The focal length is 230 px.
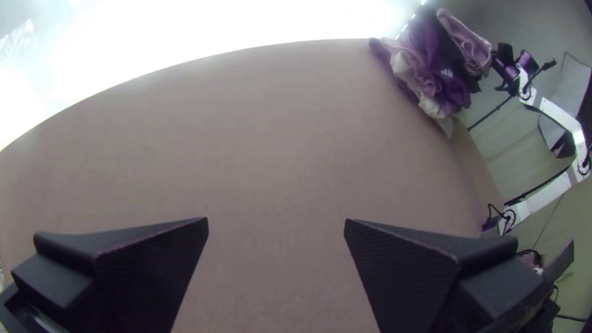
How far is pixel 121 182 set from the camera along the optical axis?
0.243 metres

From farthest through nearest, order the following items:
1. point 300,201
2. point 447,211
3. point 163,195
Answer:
point 447,211, point 300,201, point 163,195

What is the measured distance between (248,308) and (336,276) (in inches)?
5.03

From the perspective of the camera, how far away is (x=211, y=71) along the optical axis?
1.203 feet

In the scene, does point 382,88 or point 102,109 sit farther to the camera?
point 382,88

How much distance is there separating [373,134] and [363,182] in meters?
0.114

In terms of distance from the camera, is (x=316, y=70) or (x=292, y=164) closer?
(x=292, y=164)

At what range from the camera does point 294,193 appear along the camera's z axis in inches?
12.92

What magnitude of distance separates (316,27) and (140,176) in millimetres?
618

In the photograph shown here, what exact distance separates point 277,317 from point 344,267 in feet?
0.391

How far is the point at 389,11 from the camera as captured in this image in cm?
72.1

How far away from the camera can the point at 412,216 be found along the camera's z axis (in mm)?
393

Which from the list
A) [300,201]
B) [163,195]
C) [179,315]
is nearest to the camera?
[179,315]

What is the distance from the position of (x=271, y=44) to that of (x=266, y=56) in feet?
0.153

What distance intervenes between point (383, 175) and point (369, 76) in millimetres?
264

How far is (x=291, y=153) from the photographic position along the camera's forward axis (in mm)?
353

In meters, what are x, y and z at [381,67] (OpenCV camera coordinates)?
(0.238, -0.270, 0.569)

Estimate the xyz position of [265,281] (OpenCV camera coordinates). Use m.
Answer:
(-0.036, 0.143, 0.264)

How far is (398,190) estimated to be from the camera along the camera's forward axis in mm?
405

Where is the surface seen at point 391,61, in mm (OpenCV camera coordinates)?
(256, -273, 530)

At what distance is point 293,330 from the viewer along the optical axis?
9.75 inches

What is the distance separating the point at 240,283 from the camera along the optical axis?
0.253 m

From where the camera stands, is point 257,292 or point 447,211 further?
point 447,211
